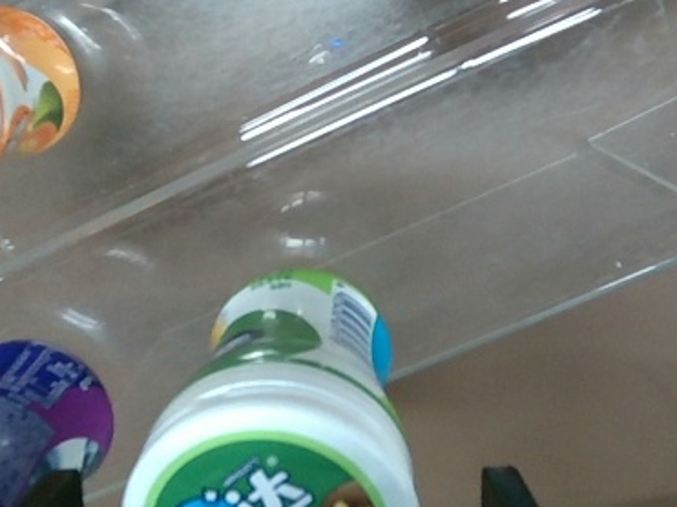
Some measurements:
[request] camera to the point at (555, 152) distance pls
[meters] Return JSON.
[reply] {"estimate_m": 0.20}
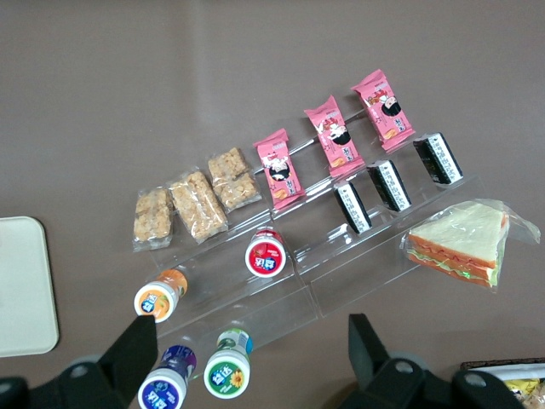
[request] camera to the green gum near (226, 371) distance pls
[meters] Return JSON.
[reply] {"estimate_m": 0.39}
